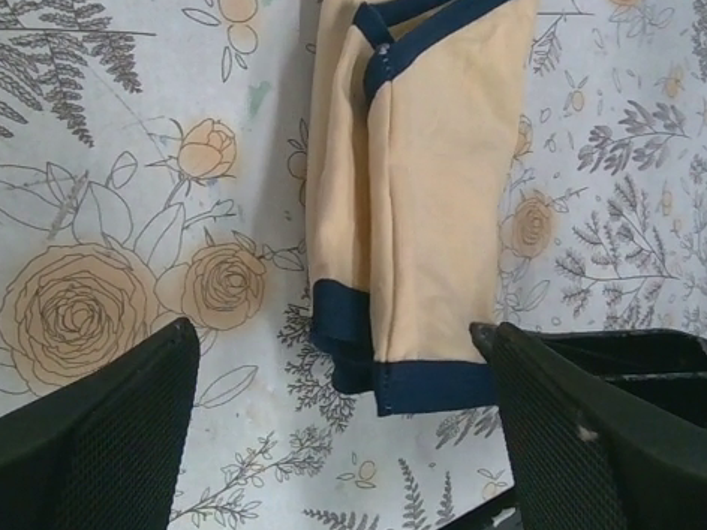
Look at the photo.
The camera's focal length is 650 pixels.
In camera coordinates, the surface at [93, 30] has a depth of 162 millimetres.
The distance separating the surface at [93, 30] and the surface at [539, 201] is roughly 192 millimetres.
Looking through the camera, the surface at [580, 96] is about 292 millimetres away.
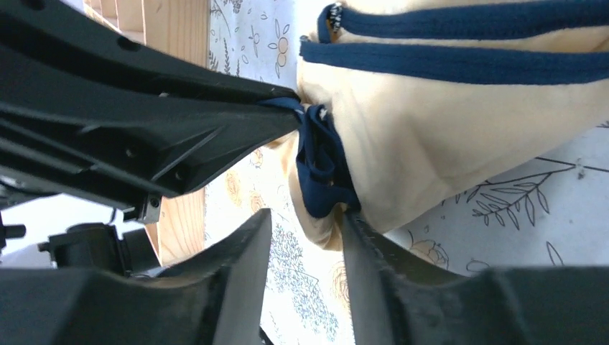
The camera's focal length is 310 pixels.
In camera coordinates, the surface at [313, 308] has a depth of 200 millimetres.
The distance separating the surface at [536, 118] and the surface at [536, 93] is roughly 6 millimetres.
Looking through the camera, the surface at [536, 118] is about 80 millimetres away.
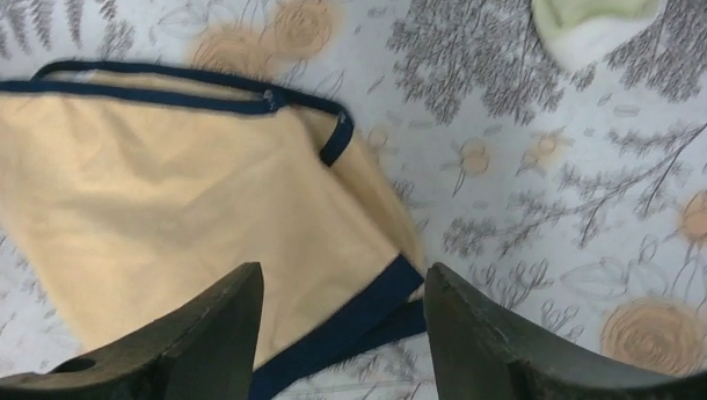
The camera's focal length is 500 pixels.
In camera coordinates, the surface at [271, 145] has a depth of 221 millimetres.
The distance separating the surface at [271, 145] and the surface at [402, 124] is roughly 58 millimetres.
Looking through the camera, the surface at [467, 314] is about 101 millimetres away.
